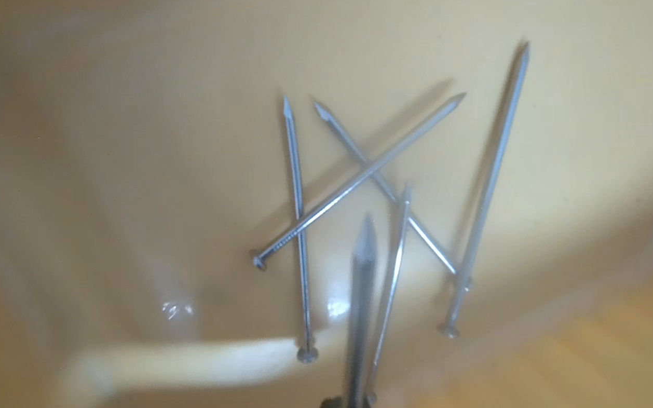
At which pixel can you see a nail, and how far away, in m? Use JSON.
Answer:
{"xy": [362, 298], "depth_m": 0.116}

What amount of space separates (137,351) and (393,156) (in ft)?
0.31

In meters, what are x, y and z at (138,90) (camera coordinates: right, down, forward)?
(-0.047, -0.027, 0.092)

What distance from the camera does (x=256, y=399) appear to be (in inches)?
4.66

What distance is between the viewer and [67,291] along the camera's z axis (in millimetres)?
100

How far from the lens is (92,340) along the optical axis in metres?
0.10

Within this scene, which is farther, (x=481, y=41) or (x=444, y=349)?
(x=444, y=349)

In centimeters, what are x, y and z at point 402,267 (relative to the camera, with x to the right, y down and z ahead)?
(2.6, 2.0, 11.7)

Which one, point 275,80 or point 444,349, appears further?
point 444,349

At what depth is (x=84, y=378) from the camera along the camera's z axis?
0.350 ft

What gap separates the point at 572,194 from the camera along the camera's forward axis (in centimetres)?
12.2

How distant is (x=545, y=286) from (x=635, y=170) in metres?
0.05

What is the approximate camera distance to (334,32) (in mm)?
96

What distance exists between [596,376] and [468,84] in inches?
3.82

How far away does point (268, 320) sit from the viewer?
0.11 m

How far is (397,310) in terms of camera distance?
0.393 ft

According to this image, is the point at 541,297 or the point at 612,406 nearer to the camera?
the point at 612,406
